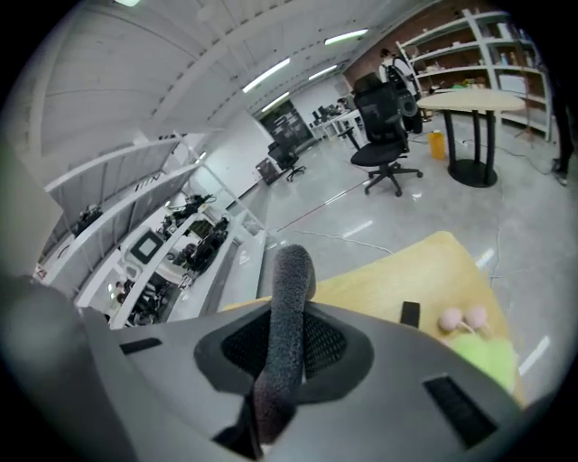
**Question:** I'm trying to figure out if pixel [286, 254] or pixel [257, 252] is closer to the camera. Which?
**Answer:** Pixel [286, 254]

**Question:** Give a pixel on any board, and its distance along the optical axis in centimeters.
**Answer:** [405, 281], 16 cm

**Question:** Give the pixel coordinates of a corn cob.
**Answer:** Not in frame

